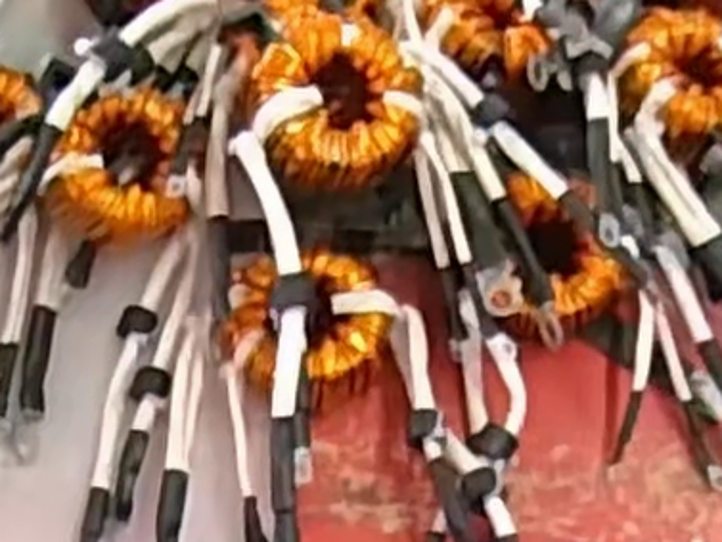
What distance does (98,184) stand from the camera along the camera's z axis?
615 mm

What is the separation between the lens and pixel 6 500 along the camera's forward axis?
23.91 inches

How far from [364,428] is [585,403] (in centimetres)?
10.9

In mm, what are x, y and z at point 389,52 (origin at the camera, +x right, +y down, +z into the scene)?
(13, -101, 609)

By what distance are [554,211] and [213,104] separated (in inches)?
6.92

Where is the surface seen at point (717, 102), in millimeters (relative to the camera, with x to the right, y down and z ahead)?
(178, -84, 654)

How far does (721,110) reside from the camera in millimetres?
655

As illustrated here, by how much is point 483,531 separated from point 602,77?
23.9 centimetres

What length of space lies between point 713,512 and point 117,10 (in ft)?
1.212

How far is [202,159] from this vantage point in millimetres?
640

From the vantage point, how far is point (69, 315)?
2.139 ft

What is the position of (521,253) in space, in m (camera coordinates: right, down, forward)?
(0.076, -0.008, 0.615)

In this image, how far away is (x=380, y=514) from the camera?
0.605 metres

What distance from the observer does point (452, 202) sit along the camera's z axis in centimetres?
61.8

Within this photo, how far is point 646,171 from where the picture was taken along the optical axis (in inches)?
25.19

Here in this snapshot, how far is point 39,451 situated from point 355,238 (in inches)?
7.46

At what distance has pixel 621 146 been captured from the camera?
646 mm

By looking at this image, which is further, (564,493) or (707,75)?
(707,75)

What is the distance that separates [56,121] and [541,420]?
0.268m
